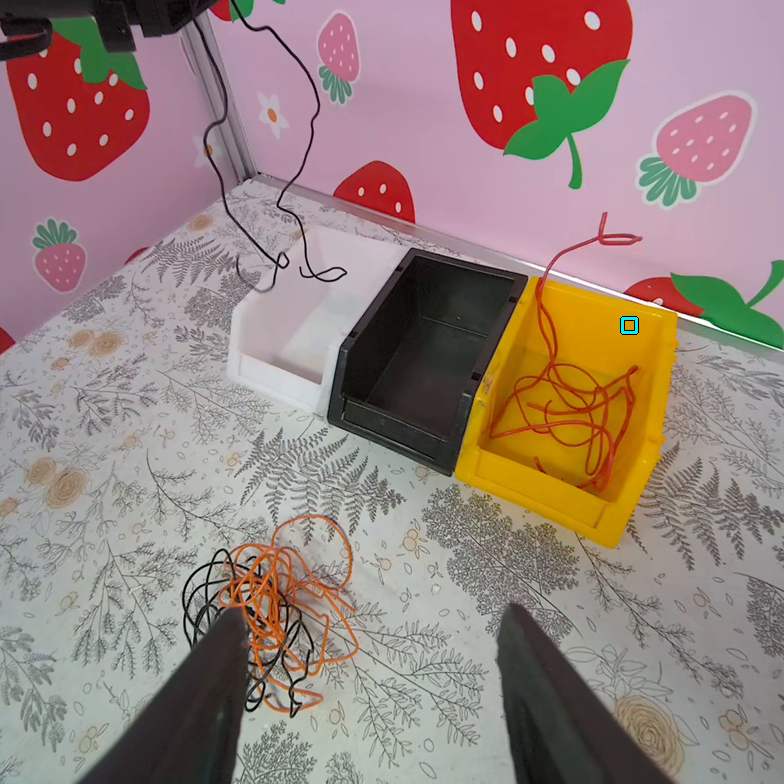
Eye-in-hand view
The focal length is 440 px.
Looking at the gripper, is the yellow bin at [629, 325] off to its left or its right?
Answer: Right!
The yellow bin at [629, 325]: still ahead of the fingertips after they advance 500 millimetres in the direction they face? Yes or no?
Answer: No.
